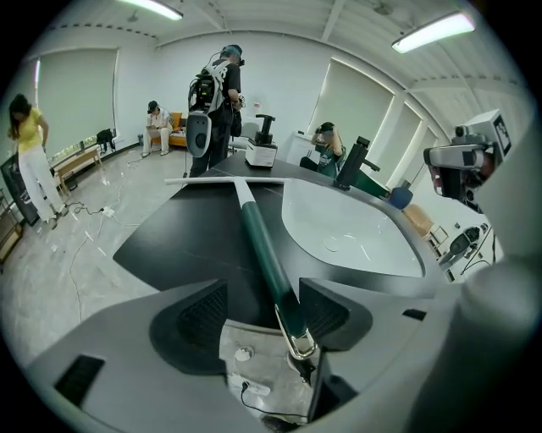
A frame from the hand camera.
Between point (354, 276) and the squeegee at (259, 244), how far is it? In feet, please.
0.5 ft
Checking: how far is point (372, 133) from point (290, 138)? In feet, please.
6.4 ft
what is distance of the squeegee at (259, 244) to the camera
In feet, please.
0.4 ft
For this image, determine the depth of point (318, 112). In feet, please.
7.0 ft
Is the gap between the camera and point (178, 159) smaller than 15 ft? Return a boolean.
True
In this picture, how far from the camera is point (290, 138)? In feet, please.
8.3 ft
